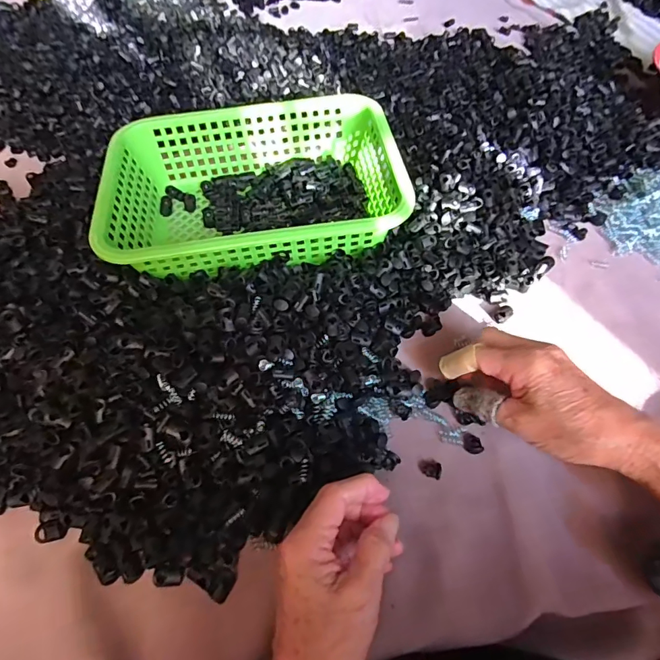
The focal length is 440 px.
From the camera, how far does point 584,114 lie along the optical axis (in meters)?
0.582

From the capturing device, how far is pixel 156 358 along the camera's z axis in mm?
350

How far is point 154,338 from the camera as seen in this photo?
352mm

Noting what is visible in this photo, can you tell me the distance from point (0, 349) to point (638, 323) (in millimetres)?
582

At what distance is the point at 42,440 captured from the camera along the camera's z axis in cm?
33.6

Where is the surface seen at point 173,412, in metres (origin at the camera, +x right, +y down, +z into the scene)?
(-0.118, 0.063, 0.334)

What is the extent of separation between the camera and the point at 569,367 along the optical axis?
1.016 ft

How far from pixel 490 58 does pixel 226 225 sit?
561 millimetres

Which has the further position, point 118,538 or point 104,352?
point 104,352

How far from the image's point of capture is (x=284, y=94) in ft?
2.084

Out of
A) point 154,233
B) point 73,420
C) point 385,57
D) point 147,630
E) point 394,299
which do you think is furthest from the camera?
point 385,57

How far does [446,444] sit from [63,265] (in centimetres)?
38.3

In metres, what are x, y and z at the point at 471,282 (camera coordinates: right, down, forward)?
(0.142, -0.048, 0.446)

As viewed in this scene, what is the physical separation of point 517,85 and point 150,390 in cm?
62.9

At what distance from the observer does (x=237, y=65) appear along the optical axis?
2.062ft

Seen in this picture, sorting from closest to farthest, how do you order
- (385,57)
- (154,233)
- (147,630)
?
(147,630), (154,233), (385,57)

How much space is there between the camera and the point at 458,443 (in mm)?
368

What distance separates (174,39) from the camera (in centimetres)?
63.1

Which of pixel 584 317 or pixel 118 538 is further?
pixel 584 317

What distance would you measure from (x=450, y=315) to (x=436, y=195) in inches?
5.39

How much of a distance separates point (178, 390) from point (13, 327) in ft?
0.517

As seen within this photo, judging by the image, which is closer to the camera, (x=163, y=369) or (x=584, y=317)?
(x=163, y=369)

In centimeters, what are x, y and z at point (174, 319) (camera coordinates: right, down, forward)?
(-12.7, -0.8, 36.2)
